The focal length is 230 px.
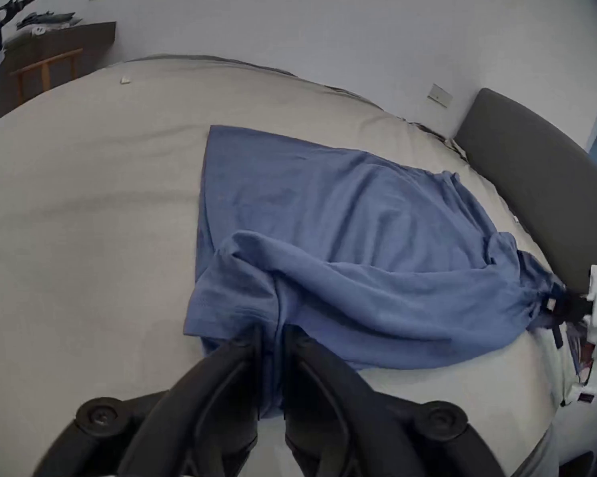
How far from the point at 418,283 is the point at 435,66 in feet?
4.772

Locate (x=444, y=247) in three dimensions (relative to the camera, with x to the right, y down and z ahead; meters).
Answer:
(0.205, 0.014, 0.280)

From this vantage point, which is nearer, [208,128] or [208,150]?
[208,150]

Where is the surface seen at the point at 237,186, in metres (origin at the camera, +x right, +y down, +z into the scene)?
(-0.064, -0.055, 0.230)

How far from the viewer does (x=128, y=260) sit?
0.460 ft

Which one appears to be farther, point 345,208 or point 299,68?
point 299,68

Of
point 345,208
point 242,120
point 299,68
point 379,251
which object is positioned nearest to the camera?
point 379,251

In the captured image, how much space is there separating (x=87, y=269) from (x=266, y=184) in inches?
7.71

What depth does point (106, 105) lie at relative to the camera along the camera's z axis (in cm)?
29.6

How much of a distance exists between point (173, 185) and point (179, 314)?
141 mm

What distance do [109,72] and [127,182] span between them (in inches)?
32.44

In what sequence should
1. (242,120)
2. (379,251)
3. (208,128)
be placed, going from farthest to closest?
(242,120) > (208,128) > (379,251)

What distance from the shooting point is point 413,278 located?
0.210 meters

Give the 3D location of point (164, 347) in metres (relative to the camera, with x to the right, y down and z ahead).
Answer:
(-0.081, 0.069, 0.114)

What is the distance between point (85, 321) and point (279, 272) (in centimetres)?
13.9

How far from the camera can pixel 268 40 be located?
87.4 centimetres

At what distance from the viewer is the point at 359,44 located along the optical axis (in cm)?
89.2

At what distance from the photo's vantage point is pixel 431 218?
1.026 ft

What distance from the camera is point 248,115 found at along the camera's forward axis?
1.313ft

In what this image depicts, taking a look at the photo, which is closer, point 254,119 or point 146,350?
point 146,350

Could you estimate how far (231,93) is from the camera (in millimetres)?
488

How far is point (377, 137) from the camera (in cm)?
57.9

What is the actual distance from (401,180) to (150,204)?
1.220ft
